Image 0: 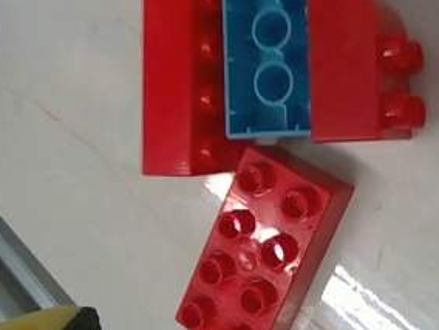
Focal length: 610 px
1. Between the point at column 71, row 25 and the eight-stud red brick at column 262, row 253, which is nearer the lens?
eight-stud red brick at column 262, row 253
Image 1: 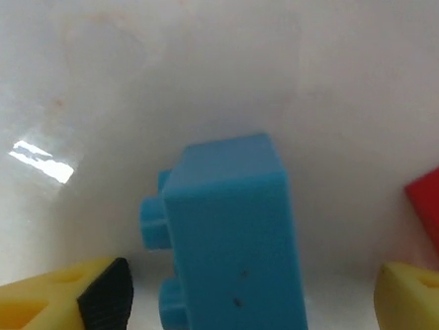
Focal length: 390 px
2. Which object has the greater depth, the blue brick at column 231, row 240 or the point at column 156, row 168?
point at column 156, row 168
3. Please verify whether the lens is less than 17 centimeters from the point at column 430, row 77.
Yes.
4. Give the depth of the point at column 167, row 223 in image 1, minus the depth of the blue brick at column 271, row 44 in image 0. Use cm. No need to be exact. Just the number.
-12
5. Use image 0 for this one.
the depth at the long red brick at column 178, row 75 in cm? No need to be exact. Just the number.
19
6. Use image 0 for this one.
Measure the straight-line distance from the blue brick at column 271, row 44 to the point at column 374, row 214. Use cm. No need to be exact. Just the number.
6
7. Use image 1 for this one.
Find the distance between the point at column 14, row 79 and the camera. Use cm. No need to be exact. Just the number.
9
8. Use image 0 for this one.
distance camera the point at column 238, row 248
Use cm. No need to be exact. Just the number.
19
